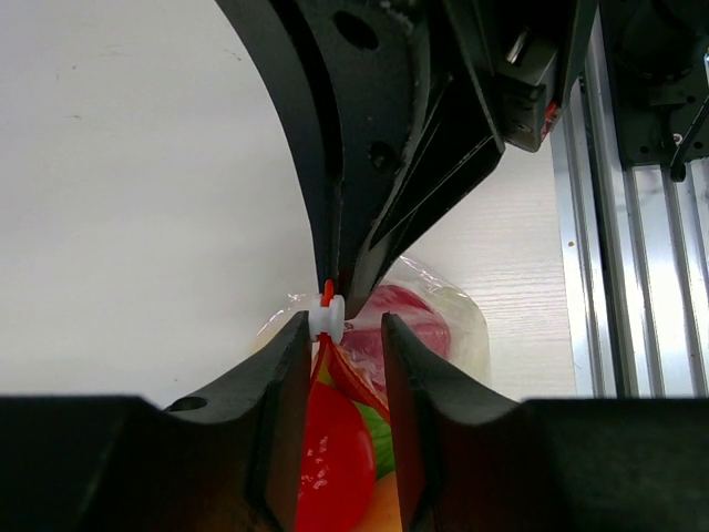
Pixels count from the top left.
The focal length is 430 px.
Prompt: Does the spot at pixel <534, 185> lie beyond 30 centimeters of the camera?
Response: Yes

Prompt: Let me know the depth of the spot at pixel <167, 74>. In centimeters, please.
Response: Roughly 45.3 centimeters from the viewpoint.

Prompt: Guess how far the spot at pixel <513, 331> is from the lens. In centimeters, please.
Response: Maybe 35.7 centimeters.

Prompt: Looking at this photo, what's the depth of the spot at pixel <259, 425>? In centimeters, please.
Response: It's about 6.6 centimeters away.

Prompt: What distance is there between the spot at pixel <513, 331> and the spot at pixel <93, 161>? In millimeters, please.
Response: approx 450 millimeters

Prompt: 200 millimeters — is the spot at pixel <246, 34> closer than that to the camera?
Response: Yes

